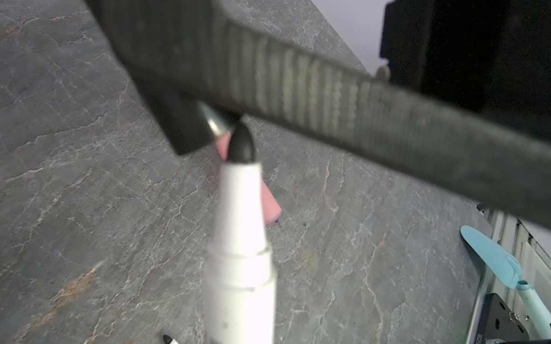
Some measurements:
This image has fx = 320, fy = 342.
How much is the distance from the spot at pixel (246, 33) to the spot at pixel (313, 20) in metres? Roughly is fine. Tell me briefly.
Best guess: 0.55 m.
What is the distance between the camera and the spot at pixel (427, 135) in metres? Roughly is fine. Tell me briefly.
Maybe 0.05 m.
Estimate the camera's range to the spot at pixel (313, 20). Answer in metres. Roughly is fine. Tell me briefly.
Depth: 0.54 m.
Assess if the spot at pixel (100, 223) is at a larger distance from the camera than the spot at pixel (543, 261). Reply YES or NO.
NO.
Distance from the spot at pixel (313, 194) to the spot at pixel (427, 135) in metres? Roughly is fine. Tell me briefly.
Estimated: 0.31 m.
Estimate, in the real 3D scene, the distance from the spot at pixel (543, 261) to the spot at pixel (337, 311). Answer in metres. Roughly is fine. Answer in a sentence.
My estimate is 0.49 m.
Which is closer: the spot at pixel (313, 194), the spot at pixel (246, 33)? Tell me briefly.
Looks like the spot at pixel (246, 33).
